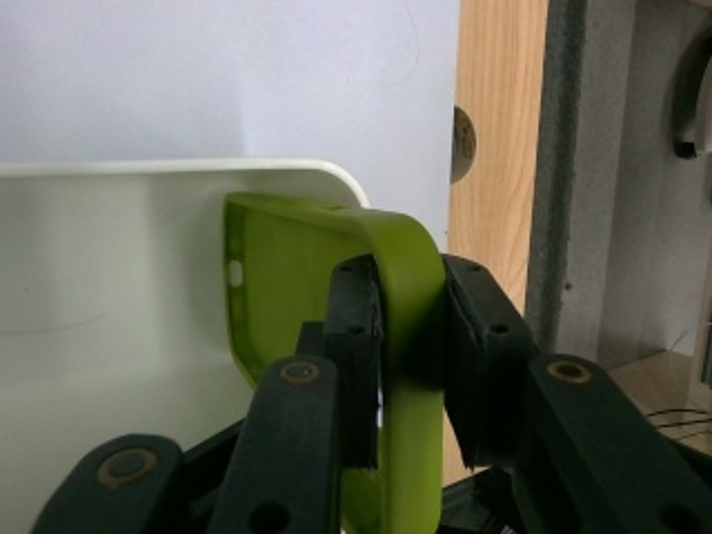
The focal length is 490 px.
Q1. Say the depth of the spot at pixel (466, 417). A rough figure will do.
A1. about 79mm

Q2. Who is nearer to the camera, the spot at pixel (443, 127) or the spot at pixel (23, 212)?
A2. the spot at pixel (23, 212)

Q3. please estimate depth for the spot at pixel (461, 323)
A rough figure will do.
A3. about 83mm

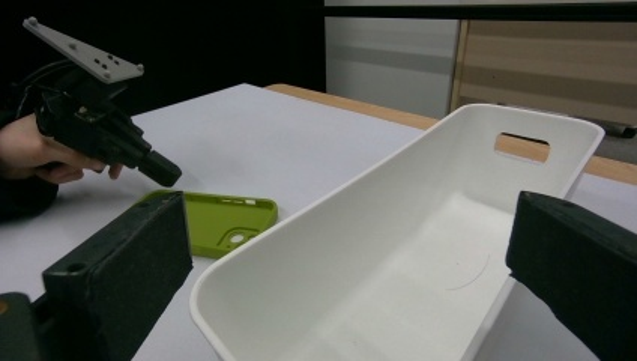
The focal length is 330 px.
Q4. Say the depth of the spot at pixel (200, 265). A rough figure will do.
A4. about 270mm

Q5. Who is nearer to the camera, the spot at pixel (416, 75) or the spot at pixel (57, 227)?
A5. the spot at pixel (57, 227)

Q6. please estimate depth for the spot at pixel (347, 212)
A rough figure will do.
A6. about 197mm

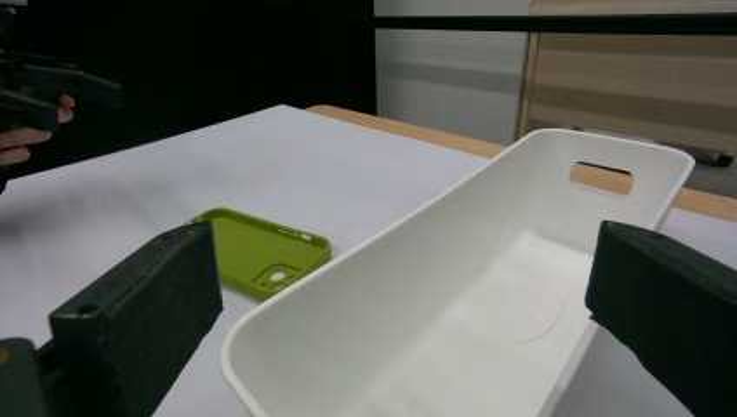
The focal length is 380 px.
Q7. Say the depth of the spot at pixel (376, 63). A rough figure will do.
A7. about 1866mm

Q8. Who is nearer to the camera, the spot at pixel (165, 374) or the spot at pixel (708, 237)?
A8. the spot at pixel (165, 374)

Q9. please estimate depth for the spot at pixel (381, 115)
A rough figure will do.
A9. about 1987mm

